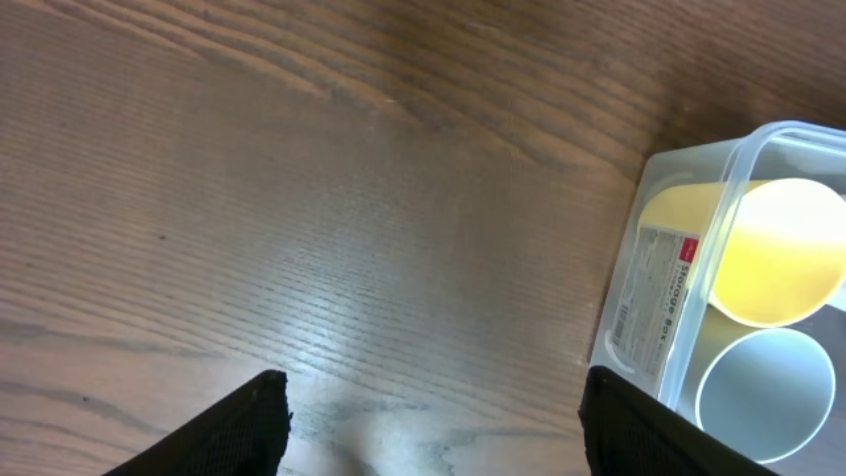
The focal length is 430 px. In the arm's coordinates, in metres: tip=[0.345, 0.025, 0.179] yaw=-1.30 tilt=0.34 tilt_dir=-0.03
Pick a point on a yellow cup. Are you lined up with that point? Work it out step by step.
Yellow cup: at (783, 266)
Where the gripper would land: (395, 250)
Error right in the picture ≈ 0.202 m
Error up in the picture ≈ 0.003 m
Picture right, in the arm's axes = (cos(yaw), sin(yaw)) = (cos(-1.30), sin(-1.30)) = (0.267, -0.964)
Picture up, in the arm's axes = (-sin(yaw), cos(yaw)) = (0.964, 0.267)
Move = error right × picture right + error up × picture up = 0.202 × (0.267, -0.964) + 0.003 × (0.964, 0.267) = (0.057, -0.194) m
New position = tip + move = (0.345, 0.025) + (0.057, -0.194) = (0.402, -0.169) m
Distance to move = √(0.057² + (-0.194)²) = 0.202 m
Lined up (within 0.02 m)? 0.202 ≥ 0.02, so no
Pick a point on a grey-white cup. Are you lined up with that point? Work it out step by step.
Grey-white cup: at (756, 401)
Where the gripper would land: (395, 250)
Error right in the picture ≈ 0.213 m
Error up in the picture ≈ -0.082 m
Picture right, in the arm's axes = (cos(yaw), sin(yaw)) = (cos(-1.30), sin(-1.30)) = (0.267, -0.964)
Picture up, in the arm's axes = (-sin(yaw), cos(yaw)) = (0.964, 0.267)
Move = error right × picture right + error up × picture up = 0.213 × (0.267, -0.964) + (-0.082) × (0.964, 0.267) = (-0.022, -0.227) m
New position = tip + move = (0.345, 0.025) + (-0.022, -0.227) = (0.323, -0.202) m
Distance to move = √((-0.022)² + (-0.227)²) = 0.228 m
Lined up (within 0.02 m)? 0.228 ≥ 0.02, so no
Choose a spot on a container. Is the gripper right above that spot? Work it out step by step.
Container: at (670, 255)
Where the gripper would land: (395, 250)
Error right in the picture ≈ 0.146 m
Error up in the picture ≈ 0.007 m
Picture right, in the arm's axes = (cos(yaw), sin(yaw)) = (cos(-1.30), sin(-1.30)) = (0.267, -0.964)
Picture up, in the arm's axes = (-sin(yaw), cos(yaw)) = (0.964, 0.267)
Move = error right × picture right + error up × picture up = 0.146 × (0.267, -0.964) + 0.007 × (0.964, 0.267) = (0.046, -0.139) m
New position = tip + move = (0.345, 0.025) + (0.046, -0.139) = (0.391, -0.114) m
Distance to move = √(0.046² + (-0.139)²) = 0.146 m
Lined up (within 0.02 m)? 0.146 ≥ 0.02, so no
